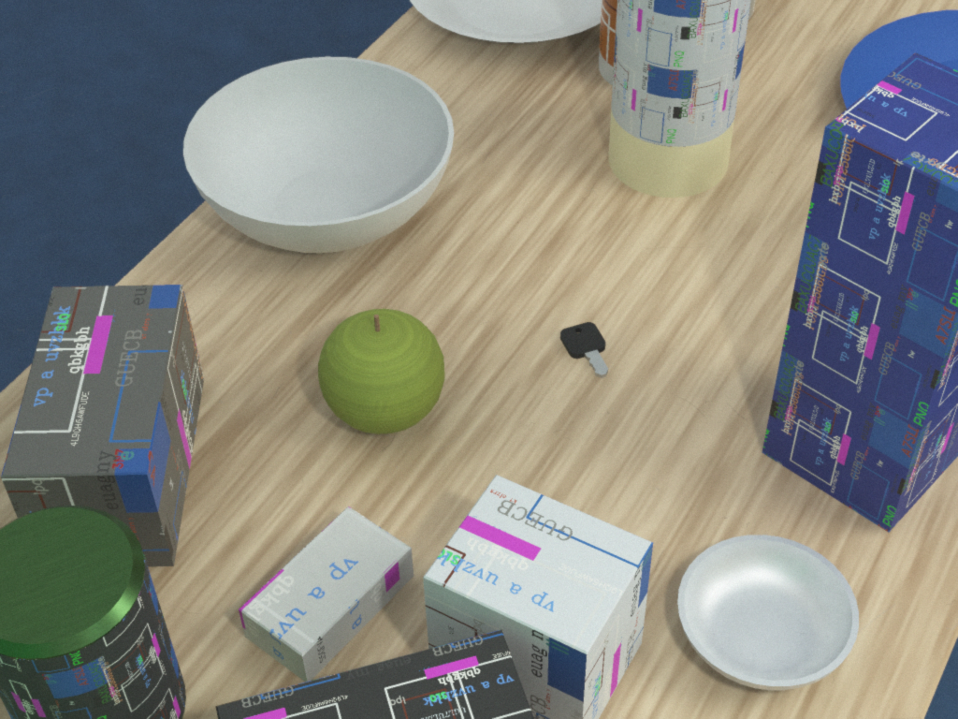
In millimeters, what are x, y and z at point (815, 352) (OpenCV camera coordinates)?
(159, -3, 686)

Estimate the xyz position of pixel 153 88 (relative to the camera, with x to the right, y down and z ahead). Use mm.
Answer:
(-479, -399, 2141)

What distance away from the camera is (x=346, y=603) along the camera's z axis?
2.202ft

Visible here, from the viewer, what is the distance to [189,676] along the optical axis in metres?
0.675

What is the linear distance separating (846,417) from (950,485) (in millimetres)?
88

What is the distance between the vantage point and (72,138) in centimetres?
206.4

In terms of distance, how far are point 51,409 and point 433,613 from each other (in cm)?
21.1

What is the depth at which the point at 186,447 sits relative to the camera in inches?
29.60

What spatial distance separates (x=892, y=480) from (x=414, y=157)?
1.191ft

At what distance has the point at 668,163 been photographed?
2.891 ft

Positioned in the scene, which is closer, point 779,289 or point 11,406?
point 11,406

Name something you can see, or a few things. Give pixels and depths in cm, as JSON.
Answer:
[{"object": "box", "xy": [326, 594], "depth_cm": 67.5}]

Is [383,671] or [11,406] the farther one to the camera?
[11,406]

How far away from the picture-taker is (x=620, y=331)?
2.697 feet

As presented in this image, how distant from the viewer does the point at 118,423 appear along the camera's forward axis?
0.684 m

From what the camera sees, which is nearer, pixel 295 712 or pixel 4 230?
pixel 295 712

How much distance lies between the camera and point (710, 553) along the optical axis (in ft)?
2.264

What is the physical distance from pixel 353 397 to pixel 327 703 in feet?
0.645
